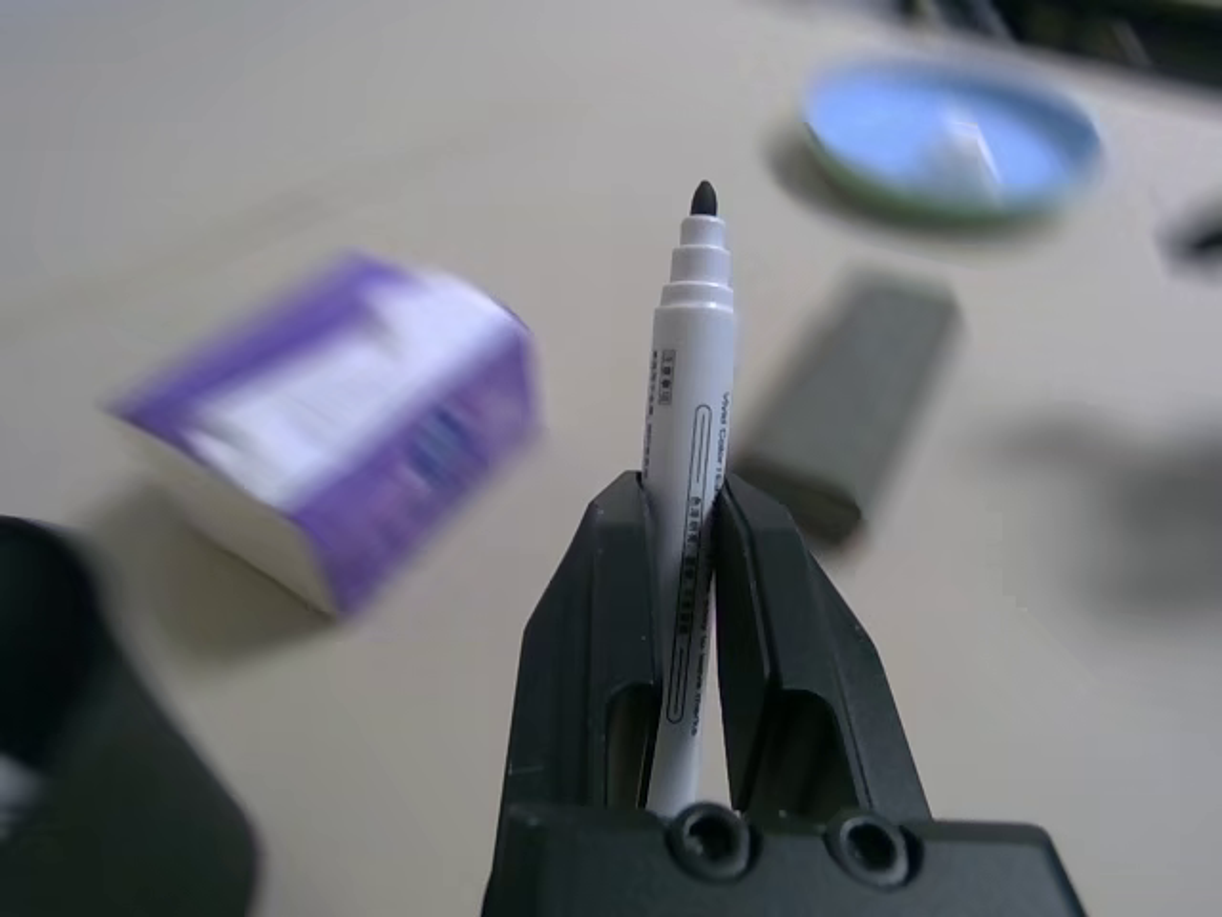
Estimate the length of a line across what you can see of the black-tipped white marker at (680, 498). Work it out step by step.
Physical size ~ 1.1 cm
Endpoints: (645, 495), (714, 501)
Size in pixels = sqrt((714 - 645)**2 + (501 - 495)**2) = 69 px
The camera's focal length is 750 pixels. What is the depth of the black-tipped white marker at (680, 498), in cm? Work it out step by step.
Distance from the camera = focal length * physical size / size in pixels = 750 * 1.1 / 69 = 12.0 cm
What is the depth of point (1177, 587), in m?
0.282
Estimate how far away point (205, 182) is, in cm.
47.7
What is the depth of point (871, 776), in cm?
7.3
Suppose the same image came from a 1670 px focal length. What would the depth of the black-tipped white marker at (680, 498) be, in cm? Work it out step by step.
Distance from the camera = focal length * physical size / size in pixels = 1670 * 1.1 / 69 = 26.6 cm
